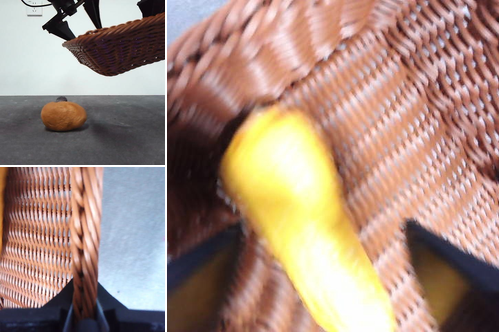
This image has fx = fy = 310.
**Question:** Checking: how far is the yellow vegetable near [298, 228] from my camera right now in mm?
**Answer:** About 210 millimetres from the camera.

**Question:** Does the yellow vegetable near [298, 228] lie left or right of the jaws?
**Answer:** Confirmed: left.

